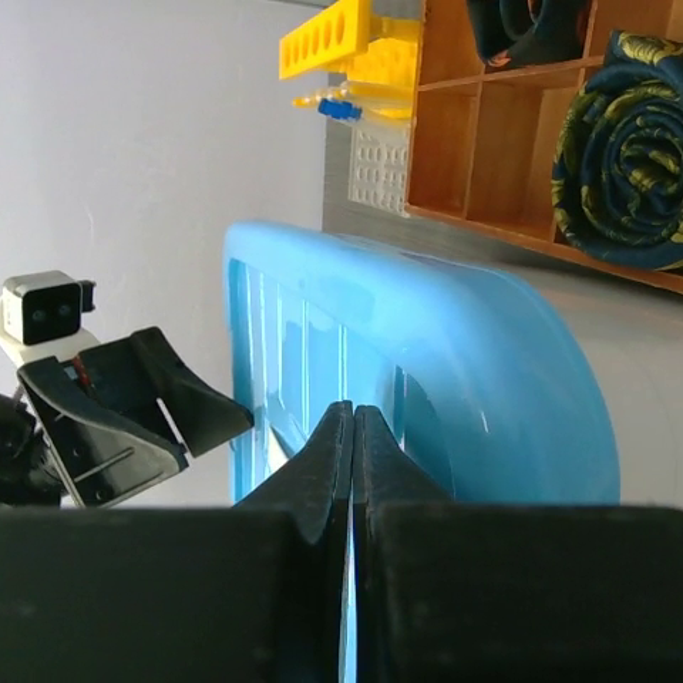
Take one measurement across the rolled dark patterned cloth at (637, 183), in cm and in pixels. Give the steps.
Actual size ≈ 8.1 cm
Edge pixels: (620, 265), (668, 41)
Apparent size = √((668 - 620)² + (265 - 41)²) = 229 px
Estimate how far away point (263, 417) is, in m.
0.327
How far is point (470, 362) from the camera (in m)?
0.103
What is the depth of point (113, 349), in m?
0.389
